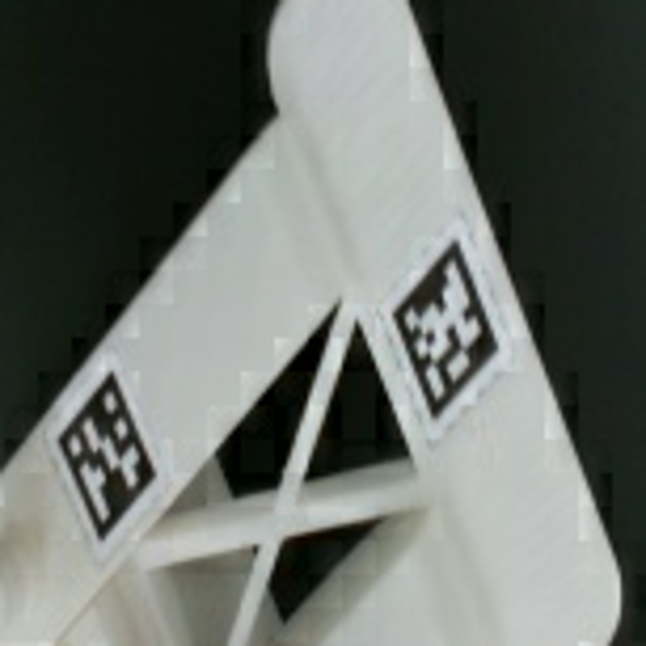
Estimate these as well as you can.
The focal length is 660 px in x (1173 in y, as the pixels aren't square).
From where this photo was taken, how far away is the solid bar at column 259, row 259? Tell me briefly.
Maybe 6.7 inches.
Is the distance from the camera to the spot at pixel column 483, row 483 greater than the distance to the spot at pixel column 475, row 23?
No.
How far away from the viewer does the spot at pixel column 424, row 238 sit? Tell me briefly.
Roughly 6.8 inches.
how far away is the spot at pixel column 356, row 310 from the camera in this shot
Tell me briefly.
Its depth is about 7.0 inches.
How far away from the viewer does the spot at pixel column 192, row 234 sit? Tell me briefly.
Roughly 6.8 inches.
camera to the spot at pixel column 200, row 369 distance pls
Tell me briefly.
Its depth is about 6.9 inches.
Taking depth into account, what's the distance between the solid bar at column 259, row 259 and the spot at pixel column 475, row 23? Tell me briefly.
I'd say 4.7 inches.
